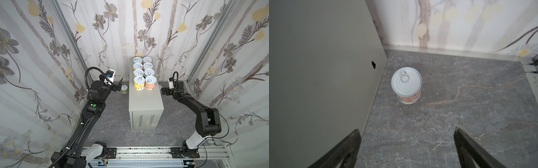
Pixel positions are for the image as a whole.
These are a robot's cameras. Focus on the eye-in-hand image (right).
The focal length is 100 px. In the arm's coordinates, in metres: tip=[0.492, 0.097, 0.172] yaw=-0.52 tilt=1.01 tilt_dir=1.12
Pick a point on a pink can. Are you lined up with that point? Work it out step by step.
Pink can: at (406, 84)
Spot straight below the gripper: (413, 138)
Gap right in the picture ≈ -0.009 m
Gap up in the picture ≈ 0.106 m
Picture right, in the arm's axes = (cos(yaw), sin(yaw)) = (cos(-0.52), sin(-0.52)) = (0.868, -0.497)
Picture up, in the arm's axes = (-sin(yaw), cos(yaw)) = (0.497, 0.868)
Move = gap right × picture right + gap up × picture up = -0.009 × (0.868, -0.497) + 0.106 × (0.497, 0.868) = (0.045, 0.096) m
Target = tip + move = (0.492, 0.097) + (0.045, 0.096) = (0.537, 0.193) m
Distance to move = √(0.045² + 0.096²) = 0.106 m
Lined up (within 0.02 m)? 0.106 ≥ 0.02, so no
